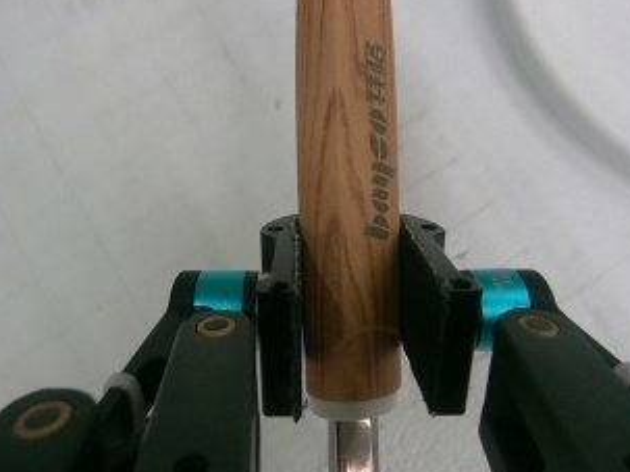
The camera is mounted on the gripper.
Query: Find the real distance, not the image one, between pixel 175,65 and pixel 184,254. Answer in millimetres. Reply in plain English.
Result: ~71mm
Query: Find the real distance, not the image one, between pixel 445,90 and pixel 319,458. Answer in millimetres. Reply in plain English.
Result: ~133mm
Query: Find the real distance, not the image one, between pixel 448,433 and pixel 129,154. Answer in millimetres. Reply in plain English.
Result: ~139mm
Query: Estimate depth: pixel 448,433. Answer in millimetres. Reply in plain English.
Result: Roughly 140mm.
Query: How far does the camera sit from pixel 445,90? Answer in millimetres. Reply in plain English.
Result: Looks like 166mm.
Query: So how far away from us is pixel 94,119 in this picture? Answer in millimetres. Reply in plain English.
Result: Close to 158mm.
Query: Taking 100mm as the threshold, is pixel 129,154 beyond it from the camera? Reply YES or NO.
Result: YES
